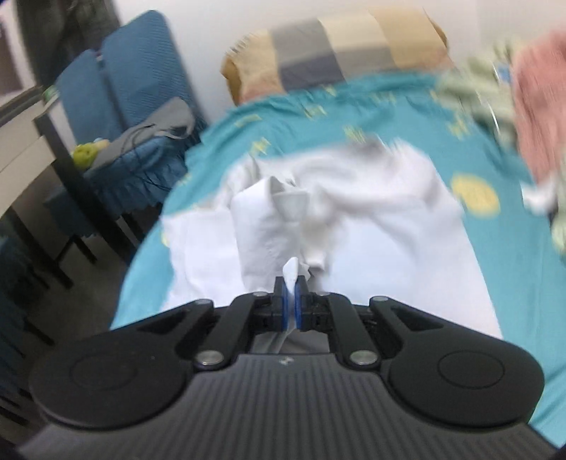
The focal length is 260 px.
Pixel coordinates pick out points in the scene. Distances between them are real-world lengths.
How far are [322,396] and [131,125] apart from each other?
1.432 meters

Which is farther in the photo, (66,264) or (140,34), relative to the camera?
(66,264)

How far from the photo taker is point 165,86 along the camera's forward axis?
3.364ft

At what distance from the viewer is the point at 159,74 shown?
38.78 inches

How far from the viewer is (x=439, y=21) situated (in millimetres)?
739

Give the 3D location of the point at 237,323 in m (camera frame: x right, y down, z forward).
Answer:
(-0.015, 0.032, 0.075)

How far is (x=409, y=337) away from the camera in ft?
0.202

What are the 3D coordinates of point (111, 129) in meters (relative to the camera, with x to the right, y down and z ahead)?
(-0.892, -0.457, 1.060)

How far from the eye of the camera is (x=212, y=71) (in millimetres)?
1029

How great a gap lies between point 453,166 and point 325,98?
0.401 metres

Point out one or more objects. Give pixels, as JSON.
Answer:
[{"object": "white shirt", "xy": [371, 226]}]

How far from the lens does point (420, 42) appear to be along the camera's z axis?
0.637m

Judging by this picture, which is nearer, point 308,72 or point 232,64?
point 308,72

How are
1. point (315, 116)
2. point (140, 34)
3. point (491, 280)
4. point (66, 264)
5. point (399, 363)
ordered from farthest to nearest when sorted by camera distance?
point (66, 264)
point (140, 34)
point (315, 116)
point (491, 280)
point (399, 363)

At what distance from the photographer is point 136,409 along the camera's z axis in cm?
3.4

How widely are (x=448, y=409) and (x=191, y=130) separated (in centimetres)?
100.2

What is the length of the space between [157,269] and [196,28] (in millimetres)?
1106

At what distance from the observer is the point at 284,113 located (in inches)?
24.48
